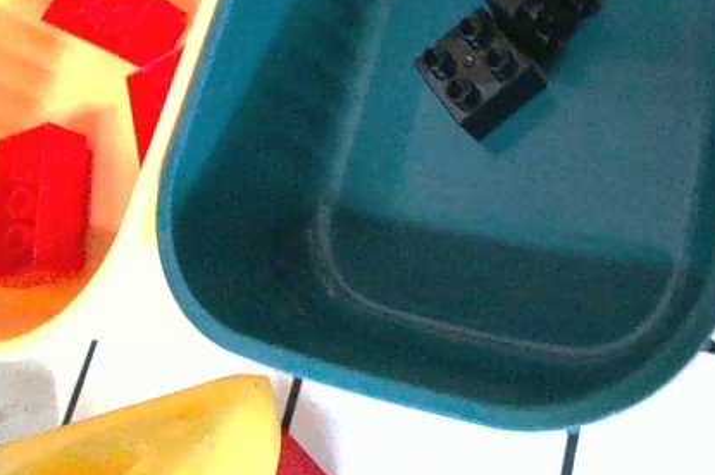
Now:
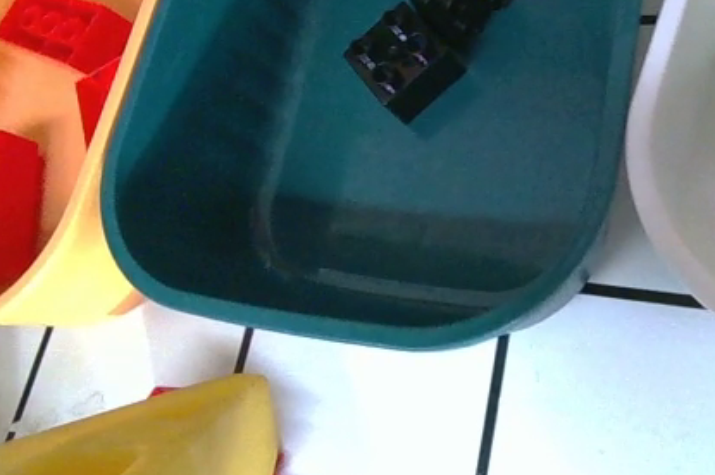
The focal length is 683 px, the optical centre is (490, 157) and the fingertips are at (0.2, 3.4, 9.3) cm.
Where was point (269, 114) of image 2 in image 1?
[329, 121]
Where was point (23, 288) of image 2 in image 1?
[79, 307]
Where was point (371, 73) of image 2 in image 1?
[444, 86]
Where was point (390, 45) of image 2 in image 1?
[466, 57]
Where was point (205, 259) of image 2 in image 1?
[261, 285]
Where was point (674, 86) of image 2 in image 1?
out of view
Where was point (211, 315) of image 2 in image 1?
[266, 361]
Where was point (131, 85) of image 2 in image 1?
[189, 96]
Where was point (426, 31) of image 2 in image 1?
[506, 43]
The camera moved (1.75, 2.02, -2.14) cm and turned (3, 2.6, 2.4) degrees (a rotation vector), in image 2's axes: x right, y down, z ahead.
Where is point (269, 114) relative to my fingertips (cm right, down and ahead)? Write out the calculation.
Same point in image 1: (329, 121)
Lens distortion: small
With the camera's turn undone = (329, 121) rotated by (-3, -2.6, -2.4) degrees = (295, 164)
Shift in y = 164 − 114 = 50 px
Pixels from centre = 164 − 157 = 7 px
Depth = (focal length × move down − pixels from centre × move ahead) ÷ shift = (683 × 2.02 − 7 × (-2.14)) ÷ 50 = (1379.66 − (-14.98)) ÷ 50 = 1394.64 ÷ 50 = 27.9 cm
Right of the camera = (x − centre x) × depth ÷ focal length = (269 − 490) × 27.9 ÷ 683 = -9.0 cm
Down from the camera = (y − centre y) × depth ÷ focal length = (114 − 157) × 27.9 ÷ 683 = -1.8 cm
Offset = (right, down, depth) − fingertips = (-9.0, -1.8, 27.9) − (0.2, 3.4, 9.3) = (-9.2, -5.2, 18.6) cm
Would closing now pinch that exact spot? no
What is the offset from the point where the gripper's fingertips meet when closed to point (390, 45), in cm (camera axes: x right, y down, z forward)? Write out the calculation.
Same point in image 1: (466, 57)
Lens distortion: small
With the camera's turn undone = (466, 57) rotated by (-3, -2.6, -2.4) degrees = (432, 95)
Shift in y = 95 − 45 = 50 px
Pixels from centre = 95 − 157 = -62 px
Depth = (focal length × move down − pixels from centre × move ahead) ÷ shift = (683 × 2.02 − (-62) × (-2.14)) ÷ 50 = (1379.66 − 132.68) ÷ 50 = 1246.98 ÷ 50 = 24.9 cm
Right of the camera = (x − centre x) × depth ÷ focal length = (390 − 490) × 24.9 ÷ 683 = -3.6 cm
Down from the camera = (y − centre y) × depth ÷ focal length = (45 − 157) × 24.9 ÷ 683 = -4.1 cm
Offset = (right, down, depth) − fingertips = (-3.6, -4.1, 24.9) − (0.2, 3.4, 9.3) = (-3.8, -7.5, 15.6) cm
Would closing now pinch that exact spot? no
